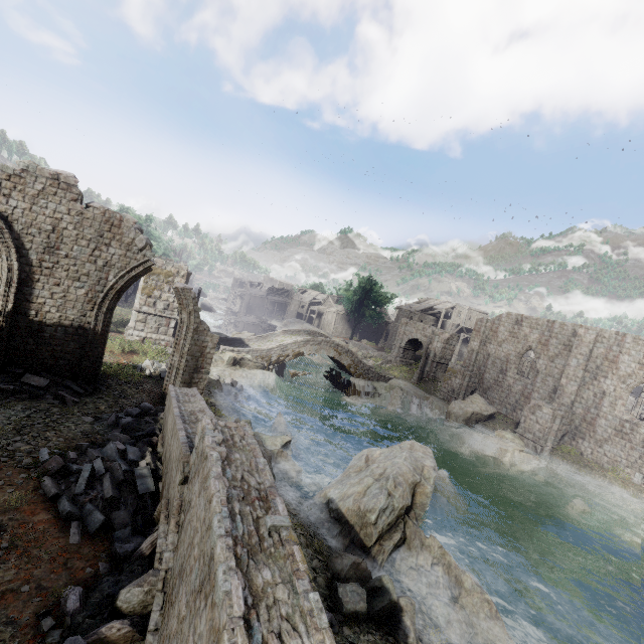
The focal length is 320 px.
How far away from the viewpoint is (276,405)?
24328mm

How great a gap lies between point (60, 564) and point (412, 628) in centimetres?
732

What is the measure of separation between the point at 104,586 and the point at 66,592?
0.49 meters

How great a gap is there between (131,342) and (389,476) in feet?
61.9

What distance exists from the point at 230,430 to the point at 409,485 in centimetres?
838

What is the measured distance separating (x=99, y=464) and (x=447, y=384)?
3220cm

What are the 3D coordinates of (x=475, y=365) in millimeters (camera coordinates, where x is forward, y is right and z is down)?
(34375, 16382, 4673)

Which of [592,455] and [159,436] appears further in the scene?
[592,455]

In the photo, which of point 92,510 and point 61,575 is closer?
point 61,575

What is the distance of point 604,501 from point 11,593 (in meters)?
27.5

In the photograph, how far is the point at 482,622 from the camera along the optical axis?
8.53m

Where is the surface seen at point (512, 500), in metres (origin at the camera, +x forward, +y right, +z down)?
(18.78, 11.12, 10.42)

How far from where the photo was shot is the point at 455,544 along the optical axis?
1388cm

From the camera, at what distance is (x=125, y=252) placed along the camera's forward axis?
12.5 metres

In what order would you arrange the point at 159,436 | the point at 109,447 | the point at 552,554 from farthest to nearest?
1. the point at 552,554
2. the point at 159,436
3. the point at 109,447

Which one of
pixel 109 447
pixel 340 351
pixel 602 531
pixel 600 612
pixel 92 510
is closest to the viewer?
pixel 92 510

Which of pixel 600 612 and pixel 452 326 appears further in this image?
pixel 452 326

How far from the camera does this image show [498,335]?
32.8 meters

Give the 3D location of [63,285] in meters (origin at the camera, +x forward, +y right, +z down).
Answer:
(11.80, -9.46, -1.35)

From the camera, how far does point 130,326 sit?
23.0 meters

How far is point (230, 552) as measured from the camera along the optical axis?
304 centimetres

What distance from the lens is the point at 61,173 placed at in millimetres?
11117

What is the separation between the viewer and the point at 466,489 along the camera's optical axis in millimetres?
19141
